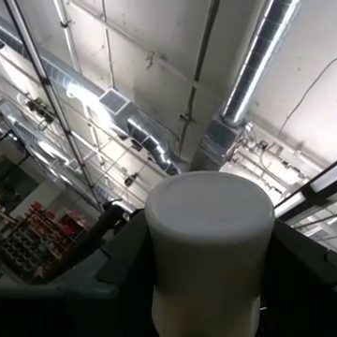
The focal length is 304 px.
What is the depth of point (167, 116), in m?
3.804
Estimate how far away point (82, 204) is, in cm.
581.4
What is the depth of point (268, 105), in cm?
280.2
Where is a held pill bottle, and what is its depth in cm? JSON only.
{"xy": [208, 248], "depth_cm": 8.2}
